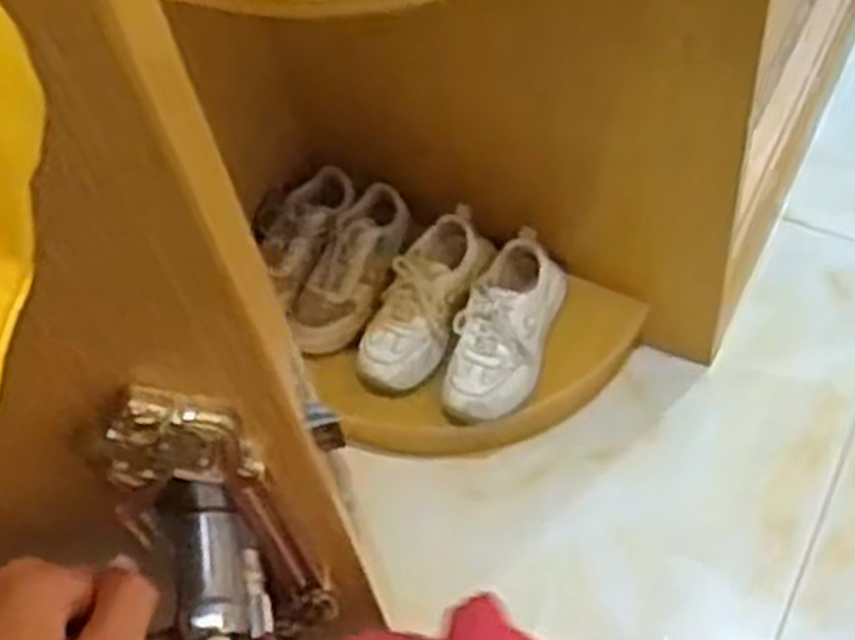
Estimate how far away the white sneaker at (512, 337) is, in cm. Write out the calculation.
Edges: (532, 229), (466, 423)
Actual size parallel to the image plane ≈ 24.4 cm
Size in the image = √((532 − 466)² + (423 − 229)²) = 205 px
Focal length ≈ 1150 px
Depth = focal length × actual size / size in the image = 1150 × 24.4 / 205 = 136.9 cm
